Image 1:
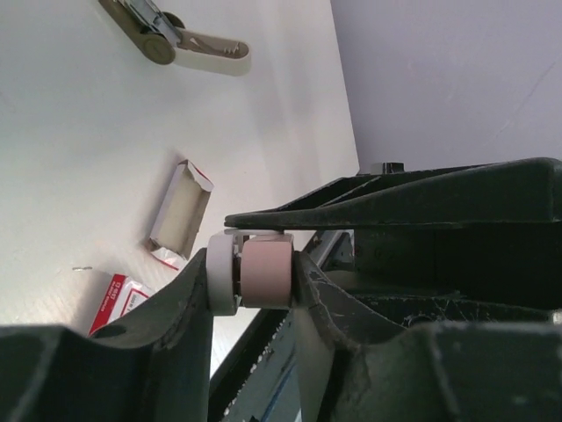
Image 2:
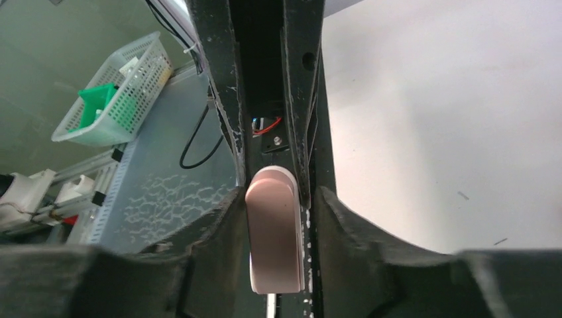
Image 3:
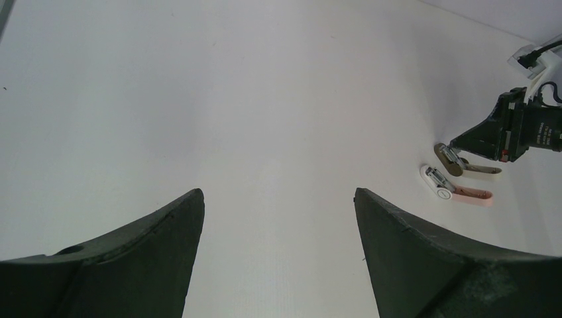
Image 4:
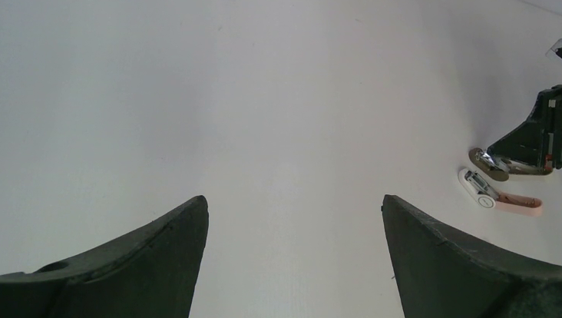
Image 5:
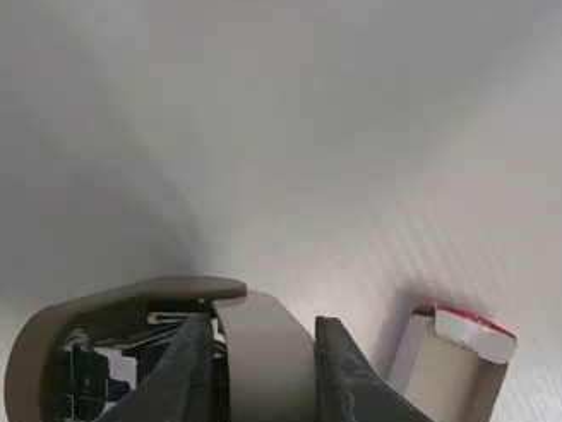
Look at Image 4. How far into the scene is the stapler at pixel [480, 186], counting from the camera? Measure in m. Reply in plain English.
Depth: 0.463m.
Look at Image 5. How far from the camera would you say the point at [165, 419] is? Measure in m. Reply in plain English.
About 0.092m from the camera.
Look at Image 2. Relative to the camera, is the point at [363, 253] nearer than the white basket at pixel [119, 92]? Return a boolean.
True
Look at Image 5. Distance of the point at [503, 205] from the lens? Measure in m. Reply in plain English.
0.236m from the camera.
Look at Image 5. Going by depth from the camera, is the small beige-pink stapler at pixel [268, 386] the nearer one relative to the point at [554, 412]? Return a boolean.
True
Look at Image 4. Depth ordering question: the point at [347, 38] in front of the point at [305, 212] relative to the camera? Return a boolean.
False
